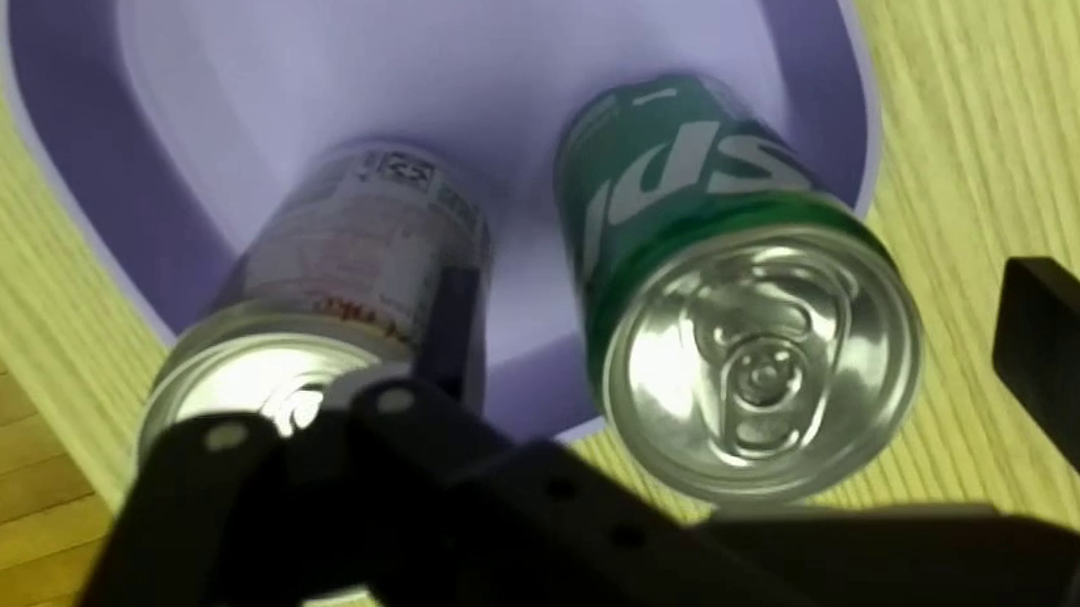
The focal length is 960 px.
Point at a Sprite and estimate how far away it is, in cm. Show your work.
Position in the image: (747, 306)
Edge pixels: (587, 356), (856, 217)
Size in the image = √((856 - 587)² + (356 - 217)²) = 303 px
Physical size ≈ 5.1 cm
Depth = focal length × physical size / size in the image = 960 × 5.1 / 303 = 16.2 cm
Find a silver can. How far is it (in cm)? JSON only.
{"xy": [323, 312], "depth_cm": 16.3}
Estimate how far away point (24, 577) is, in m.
1.206
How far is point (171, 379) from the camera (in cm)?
15.6
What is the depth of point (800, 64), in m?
0.242
